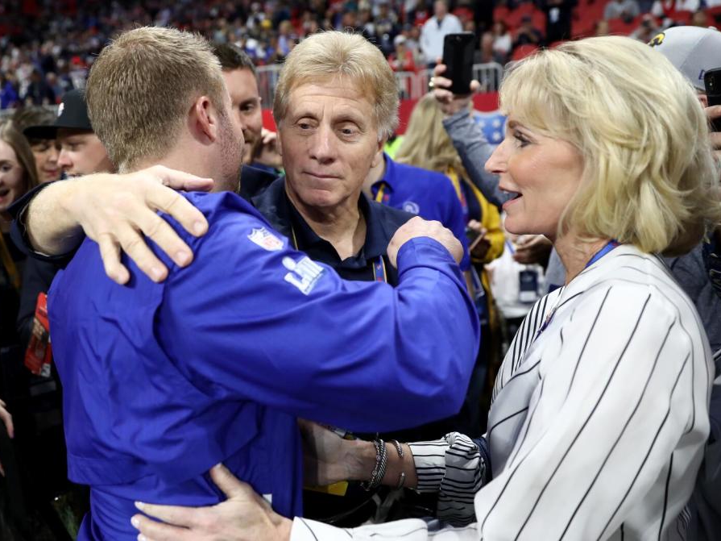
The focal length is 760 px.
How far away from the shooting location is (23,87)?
2084 cm

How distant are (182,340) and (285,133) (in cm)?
119

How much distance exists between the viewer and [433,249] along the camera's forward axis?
1544 mm

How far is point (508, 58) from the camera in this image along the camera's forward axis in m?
14.1

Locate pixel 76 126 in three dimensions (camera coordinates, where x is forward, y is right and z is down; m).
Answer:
(3.32, -1.23, -0.63)

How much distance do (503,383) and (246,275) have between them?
0.70 m

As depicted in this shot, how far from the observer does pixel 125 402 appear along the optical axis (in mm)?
1376

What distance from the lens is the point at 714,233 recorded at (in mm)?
2046

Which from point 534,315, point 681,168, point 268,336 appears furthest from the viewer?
point 534,315

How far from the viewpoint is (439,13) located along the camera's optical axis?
48.5 feet

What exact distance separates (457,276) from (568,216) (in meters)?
0.30

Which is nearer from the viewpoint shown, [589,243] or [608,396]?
[608,396]

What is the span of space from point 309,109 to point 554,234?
36.1 inches

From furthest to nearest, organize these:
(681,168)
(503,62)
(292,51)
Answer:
(503,62) > (292,51) > (681,168)

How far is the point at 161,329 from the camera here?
1.32m

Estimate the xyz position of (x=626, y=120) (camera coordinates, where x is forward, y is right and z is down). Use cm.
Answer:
(149, 52, -29)

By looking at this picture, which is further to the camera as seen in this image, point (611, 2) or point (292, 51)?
point (611, 2)

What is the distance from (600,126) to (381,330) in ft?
2.02

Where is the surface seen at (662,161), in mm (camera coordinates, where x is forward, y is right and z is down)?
(1485, 588, -212)

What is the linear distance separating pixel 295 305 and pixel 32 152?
3.45m

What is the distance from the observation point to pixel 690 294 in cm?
237

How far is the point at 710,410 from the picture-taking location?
181cm

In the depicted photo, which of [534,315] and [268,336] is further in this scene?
[534,315]
